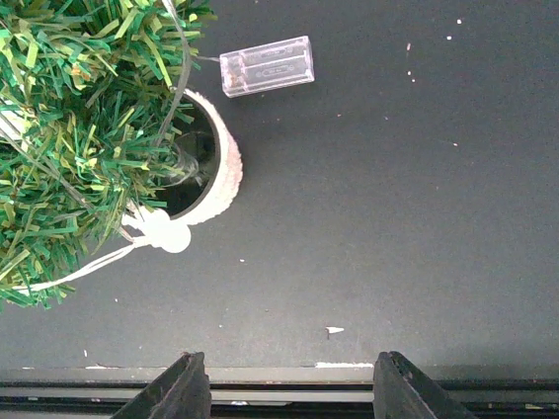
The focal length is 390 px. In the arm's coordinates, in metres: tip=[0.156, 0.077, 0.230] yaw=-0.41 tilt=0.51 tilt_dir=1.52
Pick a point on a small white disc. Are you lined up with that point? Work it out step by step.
Small white disc: pixel (172, 235)
Spot straight below the gripper: (343, 285)
Gap right in the image ~ -0.071 m
Gap up in the image ~ 0.037 m
Image right, in the arm's axes = (cos(yaw), sin(yaw)) = (cos(-0.41), sin(-0.41)) = (0.917, -0.399)
Image up, in the arm's axes = (-sin(yaw), cos(yaw)) = (0.399, 0.917)
Move = gap right * image right + gap up * image up = -0.071 * (0.917, -0.399) + 0.037 * (0.399, 0.917) = (-0.050, 0.062) m
Goal = tip + move = (0.156, 0.077) + (-0.050, 0.062) = (0.106, 0.139) m
Distance to move = sqrt((-0.050)**2 + 0.062**2) = 0.080 m
Lined up (within 0.02 m)? 0.080 >= 0.02, so no
